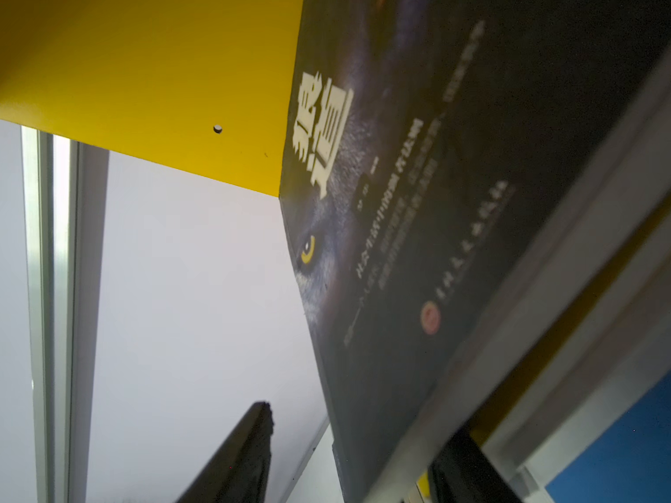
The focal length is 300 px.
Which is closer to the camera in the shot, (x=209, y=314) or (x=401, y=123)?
(x=401, y=123)

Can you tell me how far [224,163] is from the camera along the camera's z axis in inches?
9.30

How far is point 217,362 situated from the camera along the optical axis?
436mm

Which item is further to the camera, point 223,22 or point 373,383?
point 223,22

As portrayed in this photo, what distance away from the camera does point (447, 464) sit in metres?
0.072

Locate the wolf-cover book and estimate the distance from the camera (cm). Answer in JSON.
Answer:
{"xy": [453, 195], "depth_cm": 6.0}

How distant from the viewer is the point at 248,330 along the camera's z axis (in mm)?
423

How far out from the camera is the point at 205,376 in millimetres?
444

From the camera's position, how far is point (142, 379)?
41.0 cm

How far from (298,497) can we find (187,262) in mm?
522

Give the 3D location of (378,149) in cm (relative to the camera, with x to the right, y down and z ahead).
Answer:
(1.3, -2.9, 8.9)

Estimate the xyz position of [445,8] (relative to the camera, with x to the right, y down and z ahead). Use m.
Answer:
(0.025, -0.051, 0.065)

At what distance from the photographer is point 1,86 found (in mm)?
178

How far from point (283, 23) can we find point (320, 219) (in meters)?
0.149

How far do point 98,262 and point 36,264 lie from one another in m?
0.049

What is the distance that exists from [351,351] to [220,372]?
417mm

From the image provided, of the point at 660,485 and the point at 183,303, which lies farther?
the point at 183,303

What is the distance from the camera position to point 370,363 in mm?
84
